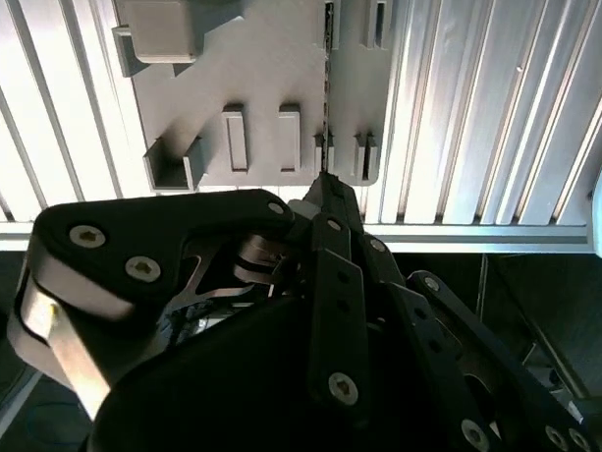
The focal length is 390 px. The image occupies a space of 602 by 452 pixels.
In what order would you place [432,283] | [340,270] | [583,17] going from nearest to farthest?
[340,270] → [432,283] → [583,17]

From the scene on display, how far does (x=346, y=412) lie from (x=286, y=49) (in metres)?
0.29

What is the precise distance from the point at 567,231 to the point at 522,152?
0.11m

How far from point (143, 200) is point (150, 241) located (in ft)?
0.04

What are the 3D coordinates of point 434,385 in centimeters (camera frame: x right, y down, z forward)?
(2.6, 3.1, 7.5)

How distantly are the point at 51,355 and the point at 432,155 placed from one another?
0.34m

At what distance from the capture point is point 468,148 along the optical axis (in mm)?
352

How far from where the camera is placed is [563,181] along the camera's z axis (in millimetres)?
368

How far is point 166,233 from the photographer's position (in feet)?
0.28

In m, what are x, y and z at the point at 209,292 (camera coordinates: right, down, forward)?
(-0.026, 0.019, 0.110)

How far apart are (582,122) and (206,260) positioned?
37.3 centimetres

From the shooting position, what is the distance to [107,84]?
0.32 meters

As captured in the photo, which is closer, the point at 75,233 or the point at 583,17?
the point at 75,233

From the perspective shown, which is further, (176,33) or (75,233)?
(176,33)

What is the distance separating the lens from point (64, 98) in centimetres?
33.0

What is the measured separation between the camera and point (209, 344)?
0.07m

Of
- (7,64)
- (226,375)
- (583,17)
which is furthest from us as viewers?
(7,64)

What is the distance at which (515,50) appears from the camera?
0.30 metres

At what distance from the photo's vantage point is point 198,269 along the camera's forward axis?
102 millimetres

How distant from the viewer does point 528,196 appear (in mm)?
378

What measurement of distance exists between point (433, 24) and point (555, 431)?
29.6 cm

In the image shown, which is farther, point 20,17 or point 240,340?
point 20,17

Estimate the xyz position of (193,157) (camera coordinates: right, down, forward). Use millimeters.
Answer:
(-90, -57, 328)
